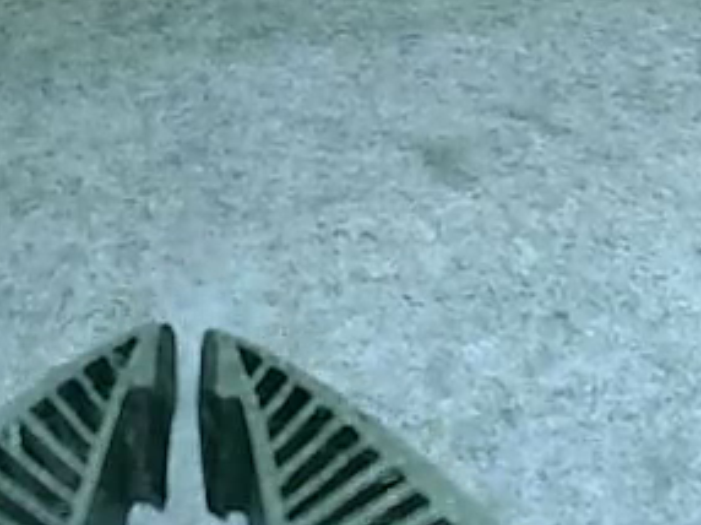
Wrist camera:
Query: distance from camera to the spot at pixel <547, 278>? Use cm.
Result: About 26.7cm.
Query: Say the depth of the spot at pixel <511, 452>. Use cm.
Result: About 23.2cm.
Query: So how far away from us is the spot at pixel <599, 302> in this picture? Use cm.
Result: About 26.3cm.
